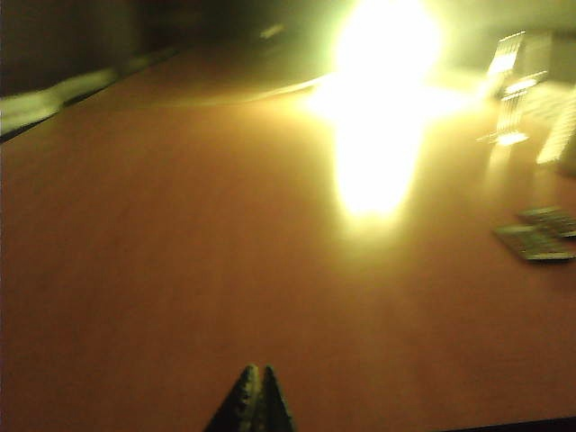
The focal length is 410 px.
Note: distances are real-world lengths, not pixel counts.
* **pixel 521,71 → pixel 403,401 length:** 101.5 centimeters.
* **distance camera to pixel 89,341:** 34.5 centimeters.
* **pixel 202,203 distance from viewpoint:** 62.8 centimeters.
